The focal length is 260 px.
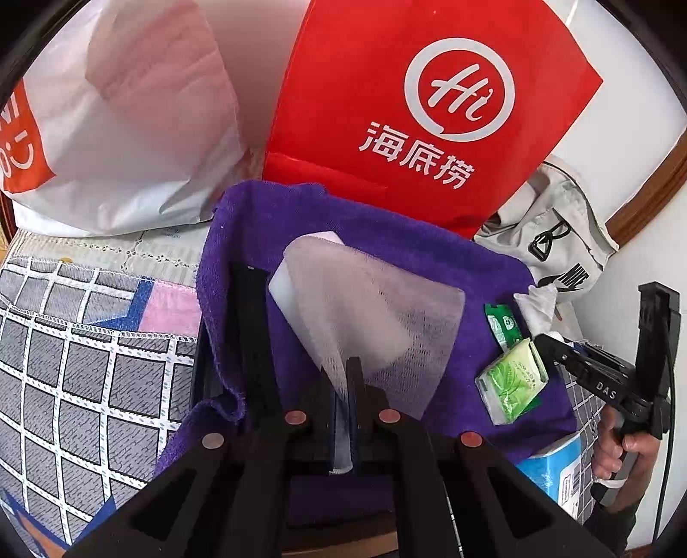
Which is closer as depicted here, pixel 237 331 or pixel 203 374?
pixel 203 374

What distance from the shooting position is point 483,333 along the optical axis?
0.234m

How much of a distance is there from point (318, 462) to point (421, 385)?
7.3cm

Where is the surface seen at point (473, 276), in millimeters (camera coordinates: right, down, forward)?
(146, -24, 260)

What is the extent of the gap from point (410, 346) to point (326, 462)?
6.9cm

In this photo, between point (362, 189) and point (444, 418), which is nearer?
point (444, 418)

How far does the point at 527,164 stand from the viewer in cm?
16.8

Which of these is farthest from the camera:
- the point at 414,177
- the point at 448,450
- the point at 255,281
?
the point at 414,177

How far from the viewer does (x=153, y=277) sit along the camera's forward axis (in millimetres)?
147

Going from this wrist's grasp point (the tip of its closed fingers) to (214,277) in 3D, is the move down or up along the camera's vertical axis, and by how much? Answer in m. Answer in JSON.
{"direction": "up", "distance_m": 0.046}

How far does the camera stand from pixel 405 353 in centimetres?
11.8

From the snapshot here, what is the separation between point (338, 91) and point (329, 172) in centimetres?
6.9

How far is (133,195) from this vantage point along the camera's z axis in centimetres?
11.8

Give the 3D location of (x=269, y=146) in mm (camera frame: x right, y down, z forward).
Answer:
(-53, -116, 172)

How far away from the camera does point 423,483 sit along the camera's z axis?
4.8cm

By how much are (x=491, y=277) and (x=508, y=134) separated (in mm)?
164

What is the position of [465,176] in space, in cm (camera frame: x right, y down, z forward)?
(10.6, -10.2, 18.7)

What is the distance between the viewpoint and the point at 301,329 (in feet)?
0.514

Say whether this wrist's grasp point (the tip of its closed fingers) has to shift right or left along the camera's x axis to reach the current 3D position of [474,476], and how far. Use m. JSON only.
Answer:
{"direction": "right", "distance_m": 0.034}

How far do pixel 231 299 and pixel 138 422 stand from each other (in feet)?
0.307

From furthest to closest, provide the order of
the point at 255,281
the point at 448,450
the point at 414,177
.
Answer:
the point at 414,177
the point at 255,281
the point at 448,450

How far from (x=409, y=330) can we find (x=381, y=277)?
27 mm

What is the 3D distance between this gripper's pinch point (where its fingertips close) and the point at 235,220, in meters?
0.109

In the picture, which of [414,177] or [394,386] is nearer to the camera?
[394,386]

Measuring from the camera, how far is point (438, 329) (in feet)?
0.372

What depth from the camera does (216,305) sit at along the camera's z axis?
4.85 inches

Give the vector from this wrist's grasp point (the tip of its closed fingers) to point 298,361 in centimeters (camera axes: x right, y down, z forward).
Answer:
(-2.5, 0.3, 2.6)
